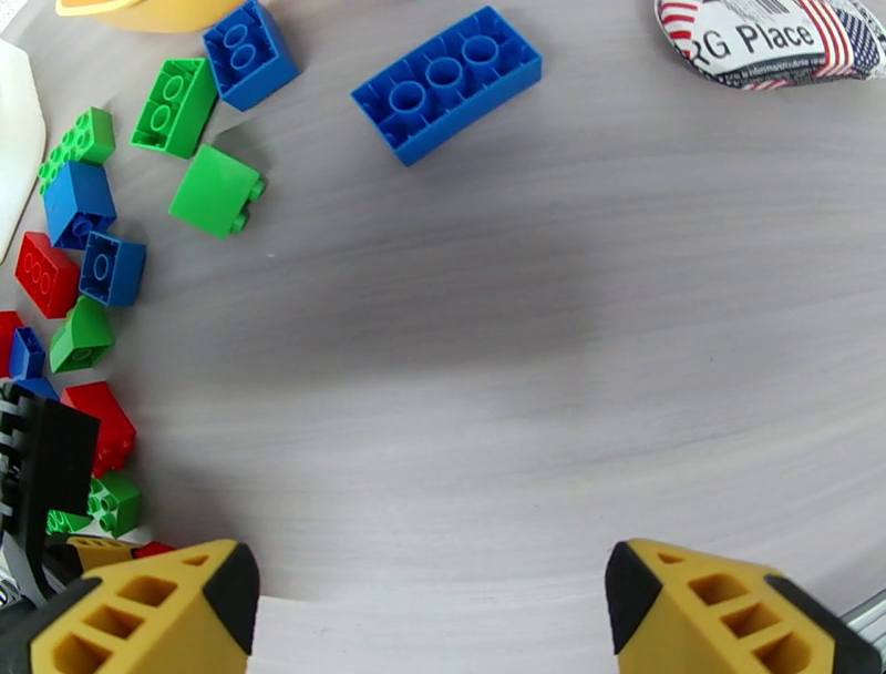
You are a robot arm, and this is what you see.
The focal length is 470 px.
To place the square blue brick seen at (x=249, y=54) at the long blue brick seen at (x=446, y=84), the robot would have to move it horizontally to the right in the image.
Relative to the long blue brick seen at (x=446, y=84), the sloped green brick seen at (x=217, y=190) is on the left in the image.
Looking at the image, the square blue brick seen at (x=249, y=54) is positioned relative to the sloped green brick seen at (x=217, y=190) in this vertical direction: up.
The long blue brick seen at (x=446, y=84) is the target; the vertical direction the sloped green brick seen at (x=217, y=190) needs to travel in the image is up.
